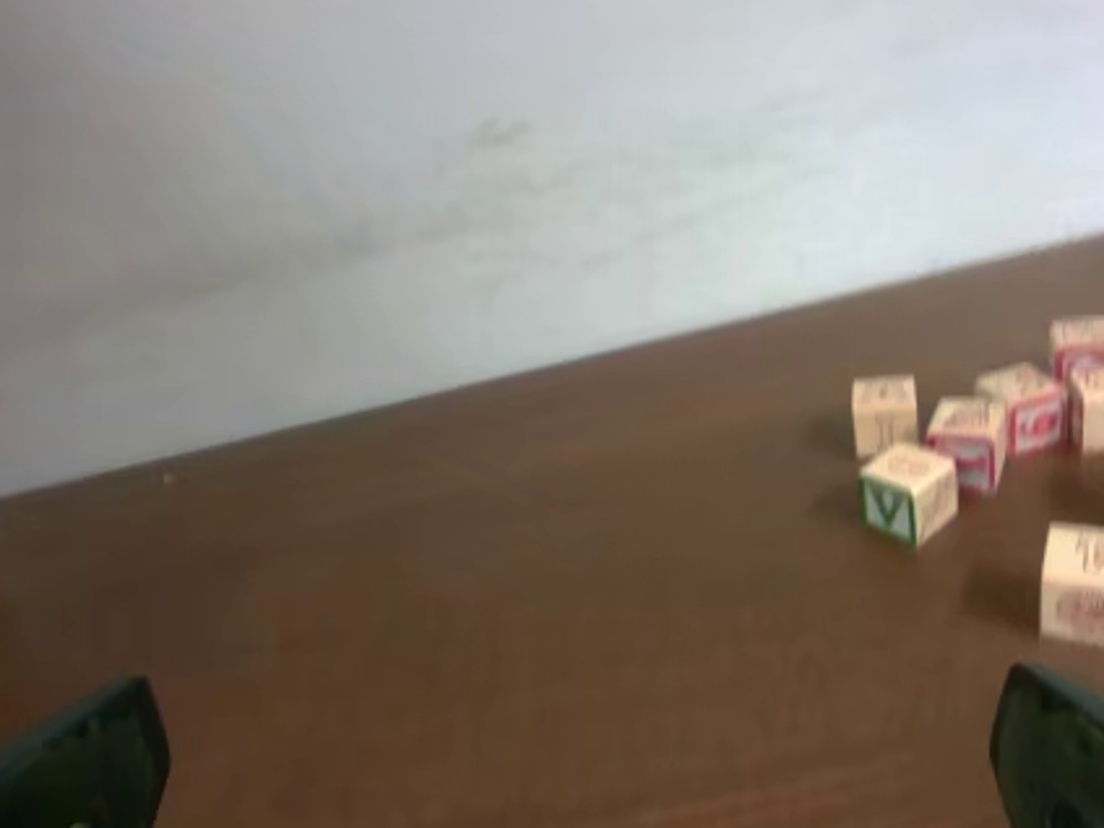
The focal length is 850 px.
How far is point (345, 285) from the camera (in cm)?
60.6
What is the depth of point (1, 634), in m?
0.493
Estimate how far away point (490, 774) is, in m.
0.319
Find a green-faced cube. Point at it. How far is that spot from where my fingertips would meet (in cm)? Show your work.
Where the fingertips would meet: pixel (577, 715), depth ≈ 9.5 cm
Green-faced cube: pixel (910, 488), depth ≈ 35.9 cm
Ahead = object depth − fingertip depth = 35.9 − 9.5 = 26.4 cm
Right of the fingertips ≈ 13.9 cm
Down from the fingertips ≈ -0.3 cm
Straight-line distance = √(ahead² + right² + down²) = √(26.4² + 13.9² + (-0.3)²) = 29.8 cm
